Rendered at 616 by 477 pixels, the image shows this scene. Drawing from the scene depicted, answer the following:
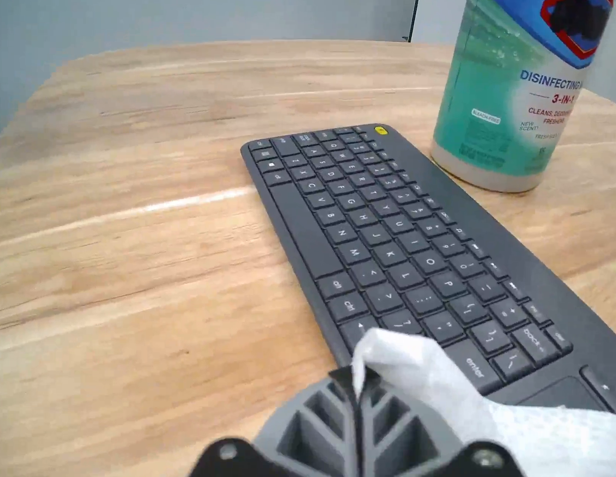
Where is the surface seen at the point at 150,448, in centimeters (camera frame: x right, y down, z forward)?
(-6.3, 8.0, 13.4)

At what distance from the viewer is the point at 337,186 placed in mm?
257

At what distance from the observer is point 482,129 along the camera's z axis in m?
0.28

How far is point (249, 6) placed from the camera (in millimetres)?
1719

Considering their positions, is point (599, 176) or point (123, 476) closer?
point (123, 476)

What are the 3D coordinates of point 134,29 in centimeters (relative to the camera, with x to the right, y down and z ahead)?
(-76.9, -92.2, 160.7)

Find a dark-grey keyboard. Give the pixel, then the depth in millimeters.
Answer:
(399, 245), 212 millimeters

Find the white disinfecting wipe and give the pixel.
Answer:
(532, 450)

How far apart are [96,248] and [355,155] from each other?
191 millimetres

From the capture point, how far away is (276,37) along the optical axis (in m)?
1.85

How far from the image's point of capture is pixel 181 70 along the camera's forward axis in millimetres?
505

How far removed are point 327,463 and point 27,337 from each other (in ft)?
0.56

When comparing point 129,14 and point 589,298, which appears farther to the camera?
point 129,14

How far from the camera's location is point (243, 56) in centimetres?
58.1

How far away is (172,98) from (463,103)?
30.8 centimetres

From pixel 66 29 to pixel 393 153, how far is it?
72.03 inches

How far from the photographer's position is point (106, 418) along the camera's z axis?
14.2cm

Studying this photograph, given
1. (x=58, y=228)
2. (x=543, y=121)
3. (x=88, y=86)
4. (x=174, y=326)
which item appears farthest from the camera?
(x=88, y=86)

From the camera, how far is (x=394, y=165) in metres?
0.28
